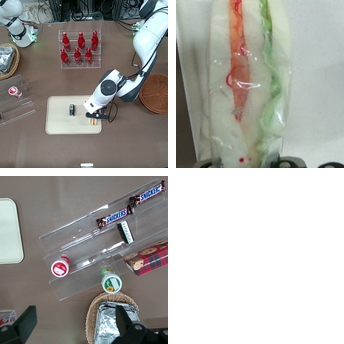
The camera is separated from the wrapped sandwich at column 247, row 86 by 14.0 centimeters.
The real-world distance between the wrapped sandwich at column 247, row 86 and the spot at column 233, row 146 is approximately 3.0 centimeters.
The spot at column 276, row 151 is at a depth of 13.3 centimeters.
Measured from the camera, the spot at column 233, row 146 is 12.8 centimeters away.
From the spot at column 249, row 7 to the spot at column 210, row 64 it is 4.2 centimeters.
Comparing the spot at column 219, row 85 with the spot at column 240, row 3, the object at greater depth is the spot at column 240, row 3.
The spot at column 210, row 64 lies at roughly 14.5 centimeters from the camera.
